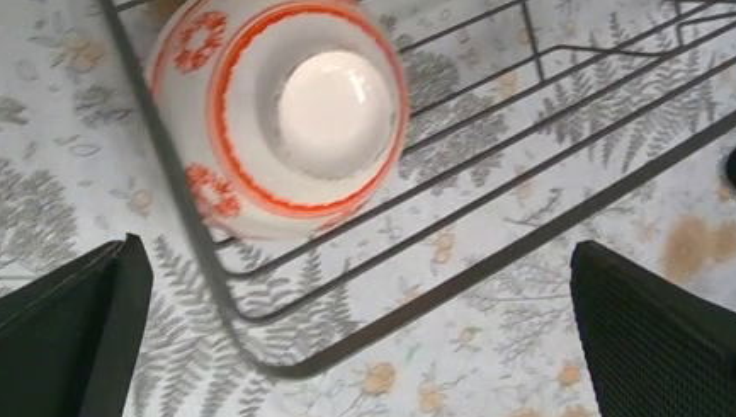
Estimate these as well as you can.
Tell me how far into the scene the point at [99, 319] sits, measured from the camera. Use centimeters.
I'd estimate 12.2 cm.
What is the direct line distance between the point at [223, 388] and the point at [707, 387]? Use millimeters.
The distance is about 293 mm.
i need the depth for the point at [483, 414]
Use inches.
Its depth is about 17.2 in.
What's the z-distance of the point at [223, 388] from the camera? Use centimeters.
The camera is 35.5 cm from the point at [223, 388].
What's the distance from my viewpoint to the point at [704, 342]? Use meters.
0.092 m.
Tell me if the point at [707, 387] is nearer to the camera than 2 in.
No
